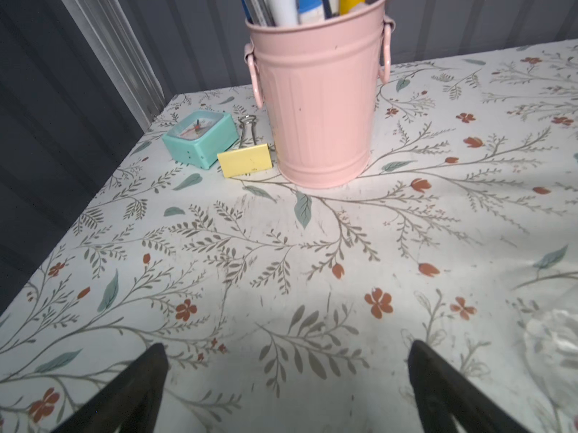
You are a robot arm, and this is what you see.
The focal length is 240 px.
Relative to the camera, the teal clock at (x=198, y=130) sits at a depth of 26 centimetres.
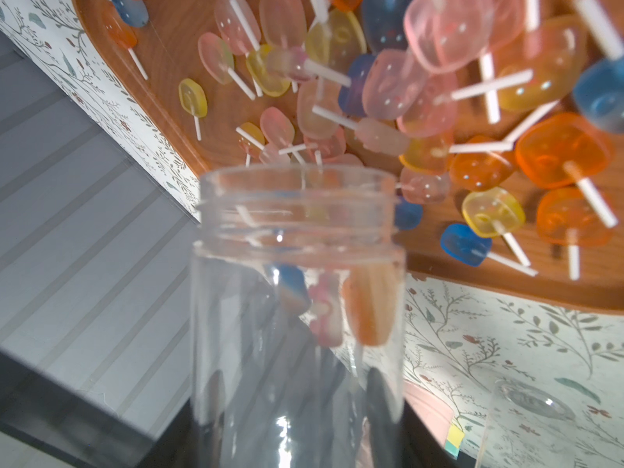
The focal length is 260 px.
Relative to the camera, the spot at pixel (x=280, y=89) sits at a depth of 14 centimetres.
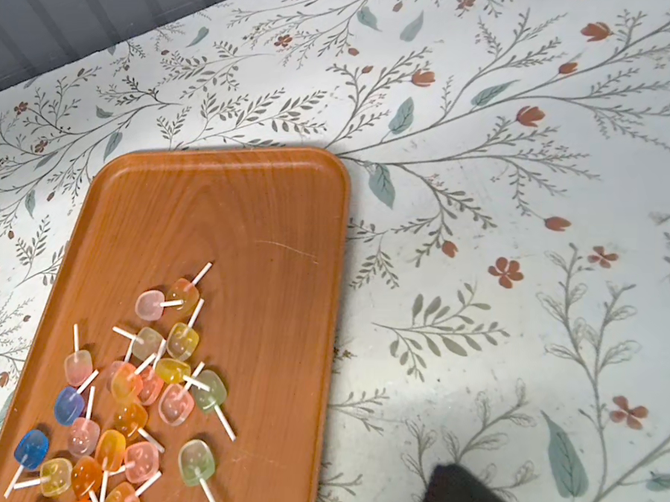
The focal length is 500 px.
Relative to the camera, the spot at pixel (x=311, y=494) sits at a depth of 28 centimetres.
